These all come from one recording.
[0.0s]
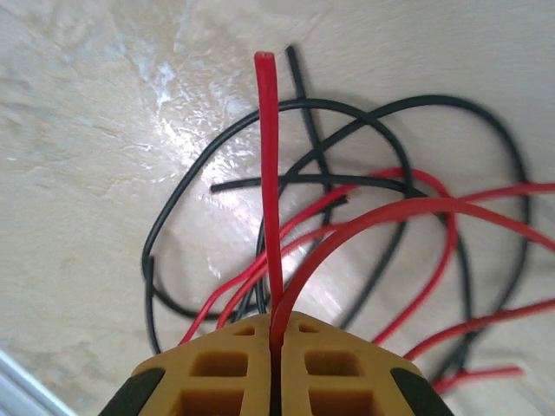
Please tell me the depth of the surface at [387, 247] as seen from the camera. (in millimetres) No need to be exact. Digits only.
128
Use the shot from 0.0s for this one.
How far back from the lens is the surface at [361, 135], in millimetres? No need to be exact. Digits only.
116
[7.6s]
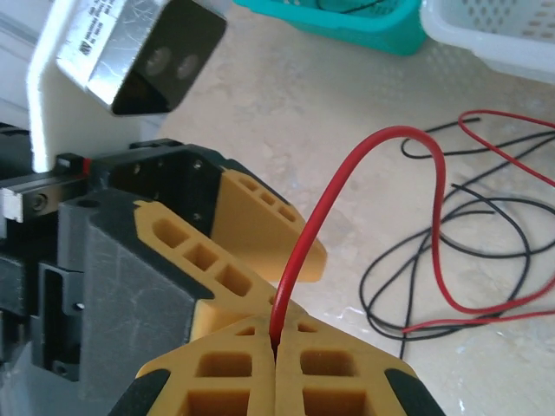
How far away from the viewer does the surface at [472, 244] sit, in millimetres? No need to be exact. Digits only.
310
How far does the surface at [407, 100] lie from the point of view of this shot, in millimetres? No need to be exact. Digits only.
377
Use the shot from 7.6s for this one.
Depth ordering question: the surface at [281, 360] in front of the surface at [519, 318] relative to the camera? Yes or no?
Yes.
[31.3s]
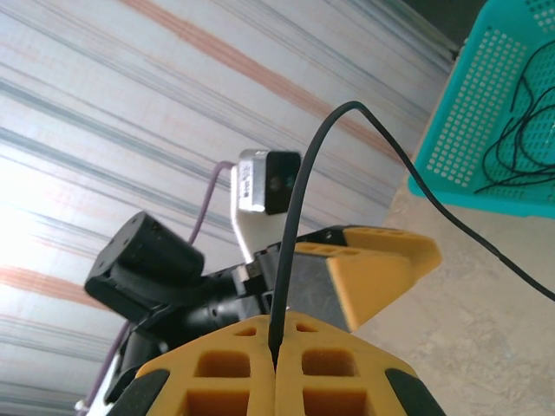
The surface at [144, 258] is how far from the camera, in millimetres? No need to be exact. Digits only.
227
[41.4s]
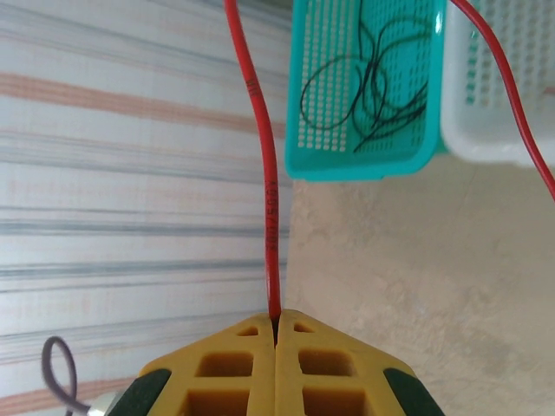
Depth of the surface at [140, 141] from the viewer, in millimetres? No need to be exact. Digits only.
626
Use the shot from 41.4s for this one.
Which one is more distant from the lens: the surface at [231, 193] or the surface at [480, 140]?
surface at [231, 193]
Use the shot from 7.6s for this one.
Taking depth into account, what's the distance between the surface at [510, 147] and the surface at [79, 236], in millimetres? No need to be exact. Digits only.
352
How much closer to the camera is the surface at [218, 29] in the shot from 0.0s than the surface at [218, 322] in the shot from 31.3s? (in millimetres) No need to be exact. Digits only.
136
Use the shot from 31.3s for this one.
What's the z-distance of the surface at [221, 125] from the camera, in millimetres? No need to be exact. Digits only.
663
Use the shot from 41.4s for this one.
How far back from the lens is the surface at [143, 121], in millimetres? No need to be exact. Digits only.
627
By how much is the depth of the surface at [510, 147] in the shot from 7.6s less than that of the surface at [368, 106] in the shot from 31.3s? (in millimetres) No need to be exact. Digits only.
443
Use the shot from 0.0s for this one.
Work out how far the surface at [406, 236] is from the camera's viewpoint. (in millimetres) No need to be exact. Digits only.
125
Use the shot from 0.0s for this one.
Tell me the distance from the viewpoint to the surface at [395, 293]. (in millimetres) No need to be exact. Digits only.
134
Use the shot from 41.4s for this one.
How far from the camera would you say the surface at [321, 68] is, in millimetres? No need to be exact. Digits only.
515
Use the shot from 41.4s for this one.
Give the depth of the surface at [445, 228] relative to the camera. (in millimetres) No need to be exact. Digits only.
390
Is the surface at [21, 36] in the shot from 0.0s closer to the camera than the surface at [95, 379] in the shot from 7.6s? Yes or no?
No.
